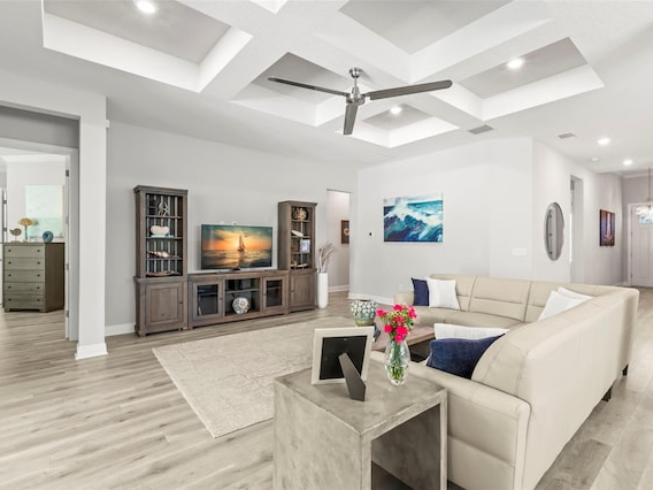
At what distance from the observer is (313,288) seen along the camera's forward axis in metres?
6.32

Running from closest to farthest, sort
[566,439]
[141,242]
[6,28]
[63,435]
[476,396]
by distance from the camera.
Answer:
1. [476,396]
2. [566,439]
3. [63,435]
4. [6,28]
5. [141,242]

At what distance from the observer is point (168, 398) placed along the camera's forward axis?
282cm

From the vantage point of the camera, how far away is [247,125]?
4.83m

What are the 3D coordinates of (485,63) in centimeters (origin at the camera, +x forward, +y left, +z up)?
(310, -143, 162)

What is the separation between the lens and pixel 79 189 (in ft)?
12.5

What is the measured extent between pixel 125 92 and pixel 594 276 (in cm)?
922

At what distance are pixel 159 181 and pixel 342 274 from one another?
16.6 feet

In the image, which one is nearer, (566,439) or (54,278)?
(566,439)

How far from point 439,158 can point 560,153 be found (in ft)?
6.96

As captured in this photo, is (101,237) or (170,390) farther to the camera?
(101,237)

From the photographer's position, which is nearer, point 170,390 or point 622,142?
point 170,390

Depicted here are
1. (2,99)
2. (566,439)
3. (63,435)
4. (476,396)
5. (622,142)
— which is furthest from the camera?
(622,142)

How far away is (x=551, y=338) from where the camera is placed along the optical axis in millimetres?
1599

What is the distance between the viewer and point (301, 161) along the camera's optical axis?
6.75 meters

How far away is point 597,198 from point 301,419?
29.8ft

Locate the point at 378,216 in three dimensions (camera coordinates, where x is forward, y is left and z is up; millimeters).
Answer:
(7281, -1098, 589)

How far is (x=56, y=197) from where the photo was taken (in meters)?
7.16

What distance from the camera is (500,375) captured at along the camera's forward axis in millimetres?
1504

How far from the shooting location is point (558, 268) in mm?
5838

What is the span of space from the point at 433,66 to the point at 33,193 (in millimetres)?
7882

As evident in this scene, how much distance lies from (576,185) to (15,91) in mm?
8998

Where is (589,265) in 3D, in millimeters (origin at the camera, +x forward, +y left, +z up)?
(7234, -5539, -423)
